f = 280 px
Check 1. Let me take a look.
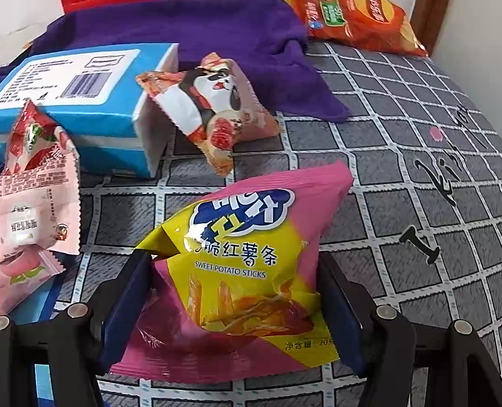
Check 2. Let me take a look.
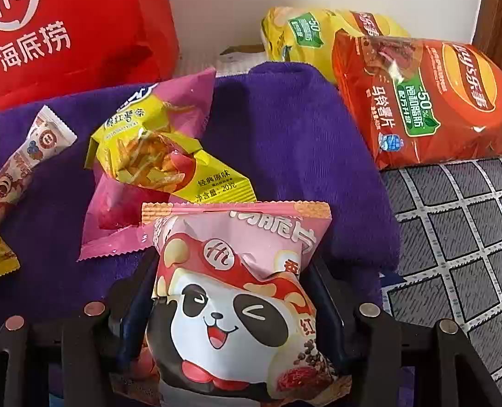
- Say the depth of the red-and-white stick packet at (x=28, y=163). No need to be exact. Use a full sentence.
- Along the camera's viewing axis, the red-and-white stick packet at (x=28, y=163) is 16 centimetres out.
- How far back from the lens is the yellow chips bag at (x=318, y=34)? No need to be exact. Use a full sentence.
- From the viewpoint of this photo, the yellow chips bag at (x=318, y=34) is 21 centimetres away.
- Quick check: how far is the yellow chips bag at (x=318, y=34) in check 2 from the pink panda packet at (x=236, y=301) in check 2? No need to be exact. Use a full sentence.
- Going straight from the yellow chips bag at (x=318, y=34) in check 2 to the pink panda packet at (x=236, y=301) in check 2 covers 23 centimetres.
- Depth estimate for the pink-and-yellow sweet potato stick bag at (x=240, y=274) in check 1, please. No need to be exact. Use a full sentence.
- The range from the camera to the pink-and-yellow sweet potato stick bag at (x=240, y=274) in check 1 is 9 centimetres.
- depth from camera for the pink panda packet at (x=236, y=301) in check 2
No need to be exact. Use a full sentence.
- The camera sees the pink panda packet at (x=236, y=301) in check 2 at a depth of 7 centimetres.
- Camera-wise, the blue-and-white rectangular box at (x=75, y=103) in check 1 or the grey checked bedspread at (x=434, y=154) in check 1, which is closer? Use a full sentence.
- Between the grey checked bedspread at (x=434, y=154) in check 1 and the blue-and-white rectangular box at (x=75, y=103) in check 1, the nearer to the camera turns out to be the blue-and-white rectangular box.
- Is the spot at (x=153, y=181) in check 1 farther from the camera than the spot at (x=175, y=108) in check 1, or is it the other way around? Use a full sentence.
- Out of the spot at (x=153, y=181) in check 1 and the spot at (x=175, y=108) in check 1, the one further from the camera is the spot at (x=153, y=181) in check 1.
